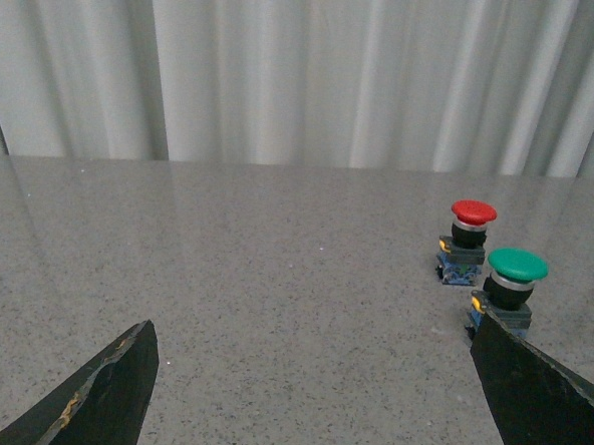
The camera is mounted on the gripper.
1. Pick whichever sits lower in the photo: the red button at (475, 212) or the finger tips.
the finger tips
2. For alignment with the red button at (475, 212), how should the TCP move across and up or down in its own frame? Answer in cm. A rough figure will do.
right 17, down 8
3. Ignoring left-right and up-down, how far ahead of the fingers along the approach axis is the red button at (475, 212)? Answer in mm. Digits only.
242
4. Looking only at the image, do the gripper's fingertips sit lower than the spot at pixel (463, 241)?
yes
